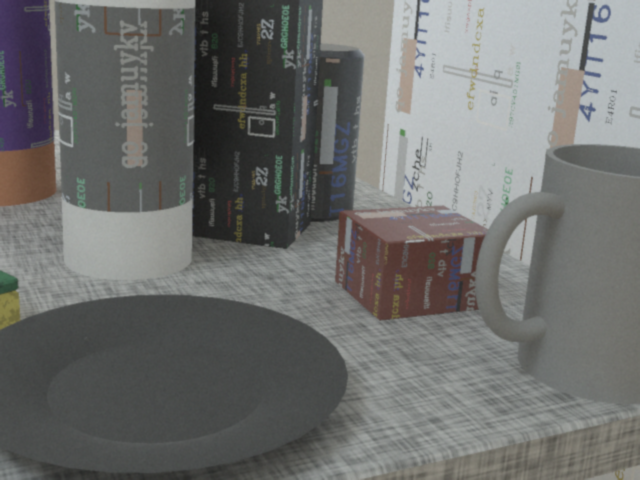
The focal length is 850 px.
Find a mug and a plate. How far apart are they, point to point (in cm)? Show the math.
Mug: pixel (575, 274), depth ≈ 36.5 cm
Plate: pixel (162, 383), depth ≈ 35.8 cm
Offset across the image ≈ 18.3 cm
Depth offset = 36.5 − 35.8 = 0.7 cm
Total distance = √(offset across the image² + depth offset²) = √(18.3² + 0.7²) = 18.3 cm
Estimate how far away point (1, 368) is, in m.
0.346
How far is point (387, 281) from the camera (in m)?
0.439
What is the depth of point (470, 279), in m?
0.459
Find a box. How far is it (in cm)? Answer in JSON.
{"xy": [409, 260], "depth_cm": 44.0}
